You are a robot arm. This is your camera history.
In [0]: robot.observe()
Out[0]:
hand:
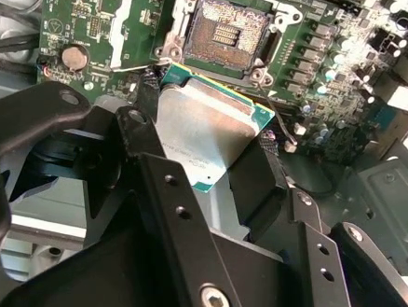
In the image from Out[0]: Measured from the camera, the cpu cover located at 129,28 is 285 mm away.
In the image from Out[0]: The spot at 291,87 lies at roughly 316 mm from the camera.
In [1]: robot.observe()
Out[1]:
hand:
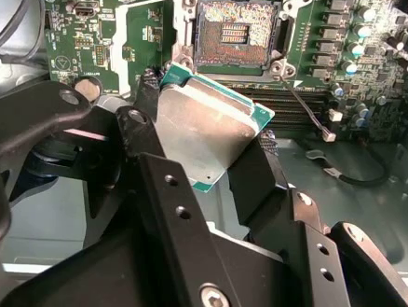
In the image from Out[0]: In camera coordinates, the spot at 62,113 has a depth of 96 mm.
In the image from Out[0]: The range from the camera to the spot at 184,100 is 135 mm.
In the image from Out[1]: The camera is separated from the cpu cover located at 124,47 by 277 mm.
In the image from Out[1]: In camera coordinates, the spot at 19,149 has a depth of 83 mm.
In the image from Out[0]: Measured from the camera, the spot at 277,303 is 82 mm away.
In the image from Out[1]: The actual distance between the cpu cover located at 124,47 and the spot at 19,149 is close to 210 mm.
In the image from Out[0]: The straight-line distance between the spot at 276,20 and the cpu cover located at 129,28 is 114 mm.
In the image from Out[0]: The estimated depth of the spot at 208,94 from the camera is 138 mm.
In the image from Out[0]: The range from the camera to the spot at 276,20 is 282 mm.
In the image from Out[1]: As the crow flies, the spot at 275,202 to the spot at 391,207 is 187 mm.
